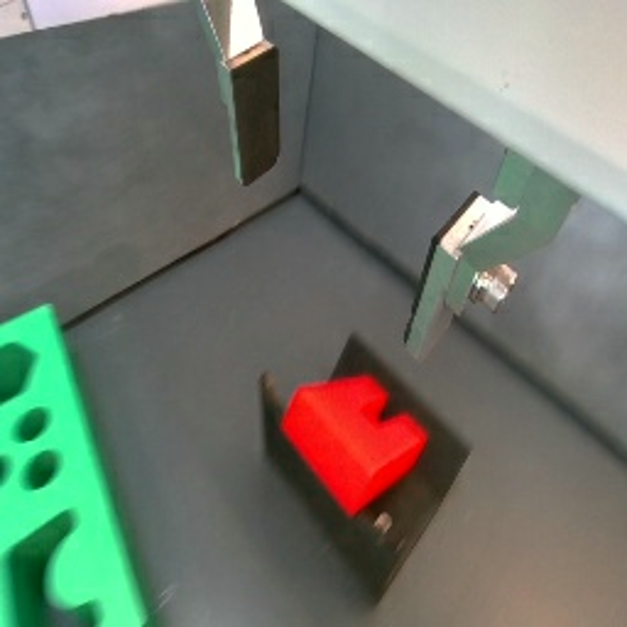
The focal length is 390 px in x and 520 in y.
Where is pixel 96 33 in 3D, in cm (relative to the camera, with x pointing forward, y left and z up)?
(39.8, 22.0, 22.3)

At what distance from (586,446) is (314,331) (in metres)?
0.253

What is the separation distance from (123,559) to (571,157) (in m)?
0.250

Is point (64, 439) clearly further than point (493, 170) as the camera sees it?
No

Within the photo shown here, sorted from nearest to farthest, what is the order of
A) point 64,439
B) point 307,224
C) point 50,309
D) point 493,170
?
1. point 64,439
2. point 50,309
3. point 493,170
4. point 307,224

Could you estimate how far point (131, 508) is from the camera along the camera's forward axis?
0.285m

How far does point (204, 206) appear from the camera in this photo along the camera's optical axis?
45.1cm

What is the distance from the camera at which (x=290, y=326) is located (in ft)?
1.289

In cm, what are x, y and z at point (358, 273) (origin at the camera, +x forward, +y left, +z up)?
(44.3, -6.1, 3.7)

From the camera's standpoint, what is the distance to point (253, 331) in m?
0.387

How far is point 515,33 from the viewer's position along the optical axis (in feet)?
0.200

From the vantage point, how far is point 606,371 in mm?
333

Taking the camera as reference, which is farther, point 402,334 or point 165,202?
point 165,202

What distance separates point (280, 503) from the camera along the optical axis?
29.2 cm

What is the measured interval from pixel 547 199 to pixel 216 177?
42.3cm

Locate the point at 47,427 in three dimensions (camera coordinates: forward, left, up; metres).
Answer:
(0.280, 0.190, -0.062)

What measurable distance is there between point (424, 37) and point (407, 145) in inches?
16.06

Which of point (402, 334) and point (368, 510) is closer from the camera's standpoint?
point (368, 510)

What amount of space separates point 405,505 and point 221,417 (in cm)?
15.9

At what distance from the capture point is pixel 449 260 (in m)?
0.103

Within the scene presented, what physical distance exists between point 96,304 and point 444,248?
381 mm

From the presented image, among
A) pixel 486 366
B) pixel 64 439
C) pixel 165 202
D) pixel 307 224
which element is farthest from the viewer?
pixel 307 224

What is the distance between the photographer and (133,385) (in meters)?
0.346
